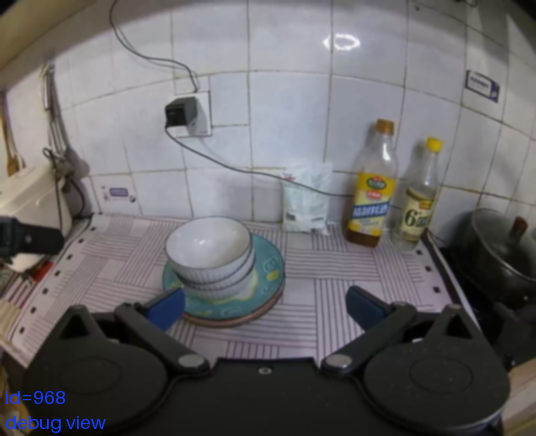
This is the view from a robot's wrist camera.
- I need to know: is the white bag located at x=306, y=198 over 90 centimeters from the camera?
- no
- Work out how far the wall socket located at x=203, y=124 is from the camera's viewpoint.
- About 45.7 centimeters.
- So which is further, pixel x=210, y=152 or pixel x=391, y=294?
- It would be pixel x=210, y=152.
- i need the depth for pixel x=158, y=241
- 52.1 centimeters or so.
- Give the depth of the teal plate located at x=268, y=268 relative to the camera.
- I'd estimate 41.5 centimeters.
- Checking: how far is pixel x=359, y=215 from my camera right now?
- Its depth is about 47.7 centimeters.
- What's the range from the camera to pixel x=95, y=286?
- The depth is 40.8 centimeters.
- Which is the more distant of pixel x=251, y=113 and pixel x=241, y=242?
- That's pixel x=251, y=113.
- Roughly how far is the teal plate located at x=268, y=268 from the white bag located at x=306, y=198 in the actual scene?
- I'd say 17.0 centimeters.
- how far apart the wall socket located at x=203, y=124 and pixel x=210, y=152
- ~6.7 centimeters
